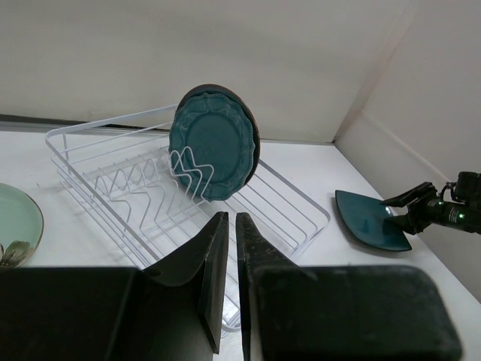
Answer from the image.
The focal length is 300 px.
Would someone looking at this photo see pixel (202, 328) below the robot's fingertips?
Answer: Yes.
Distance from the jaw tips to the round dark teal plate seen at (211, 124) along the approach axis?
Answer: 357 millimetres.
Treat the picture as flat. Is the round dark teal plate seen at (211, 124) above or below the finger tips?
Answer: Above.
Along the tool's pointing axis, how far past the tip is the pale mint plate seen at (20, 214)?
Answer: 154 millimetres.
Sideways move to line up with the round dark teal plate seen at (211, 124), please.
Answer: Left by 52 millimetres.
